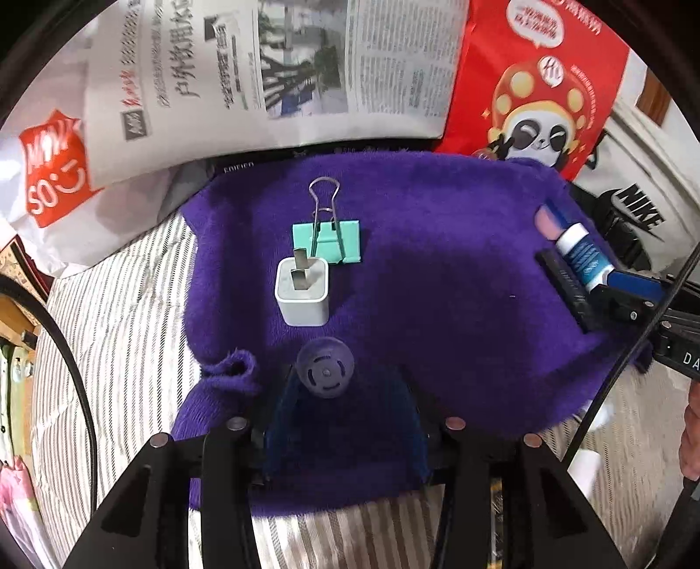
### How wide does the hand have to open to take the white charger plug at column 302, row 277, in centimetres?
About 3cm.

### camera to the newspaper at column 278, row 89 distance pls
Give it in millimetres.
Roughly 132mm from the viewpoint.

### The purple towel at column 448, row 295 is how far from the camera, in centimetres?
I'd estimate 16cm.

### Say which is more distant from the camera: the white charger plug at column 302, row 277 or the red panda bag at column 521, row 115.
The red panda bag is further.

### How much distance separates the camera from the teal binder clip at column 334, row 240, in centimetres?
Looks like 16cm.

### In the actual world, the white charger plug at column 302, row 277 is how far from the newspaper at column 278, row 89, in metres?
Estimated: 0.13m.

